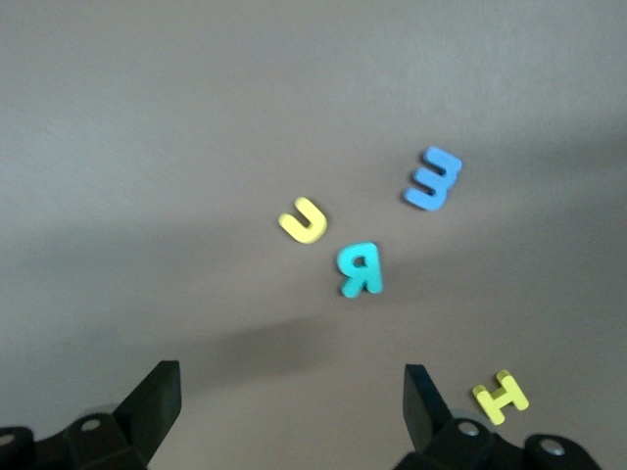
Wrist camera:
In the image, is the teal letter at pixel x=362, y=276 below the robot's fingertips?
No.

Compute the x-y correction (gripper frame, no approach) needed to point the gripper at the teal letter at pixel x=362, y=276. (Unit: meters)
Right by 0.040 meters; up by 0.030 meters.

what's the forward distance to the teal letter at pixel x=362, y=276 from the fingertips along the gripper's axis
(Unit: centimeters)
Approx. 8.7 centimeters.

